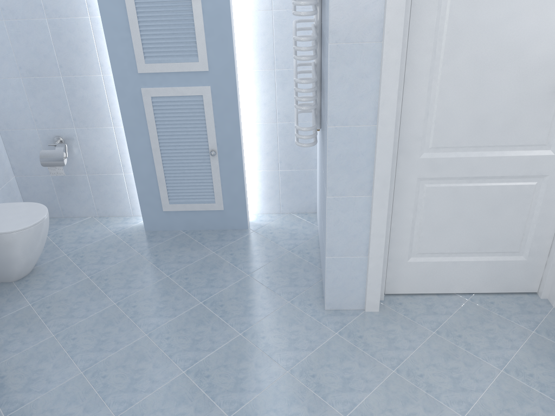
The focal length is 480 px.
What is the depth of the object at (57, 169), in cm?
312.2
